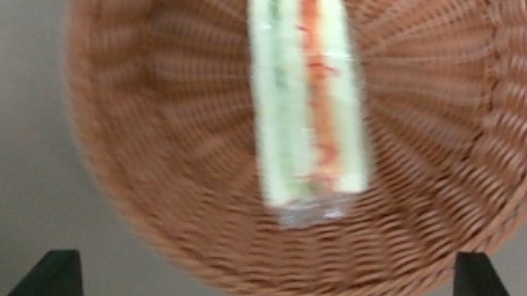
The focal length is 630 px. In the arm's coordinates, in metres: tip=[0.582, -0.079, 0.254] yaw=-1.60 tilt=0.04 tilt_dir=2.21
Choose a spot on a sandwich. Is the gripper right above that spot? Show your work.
Sandwich: pixel (308, 78)
Where the gripper would land: (302, 111)
Gap right in the picture: about 0.003 m
Gap up in the picture: about 0.013 m
Picture right, in the arm's axes = (cos(yaw), sin(yaw)) = (cos(-1.60), sin(-1.60)) = (-0.029, -1.000)
Picture up, in the arm's axes = (-sin(yaw), cos(yaw)) = (1.000, -0.029)
Move = gap right * picture right + gap up * picture up = 0.003 * (-0.029, -1.000) + 0.013 * (1.000, -0.029) = (0.013, -0.003) m
Goal = tip + move = (0.582, -0.079) + (0.013, -0.003) = (0.595, -0.082) m
Distance to move = sqrt(0.013^2 + (-0.003)^2) = 0.013 m
Lined up (within 0.02 m)? 0.013 < 0.02, so yes
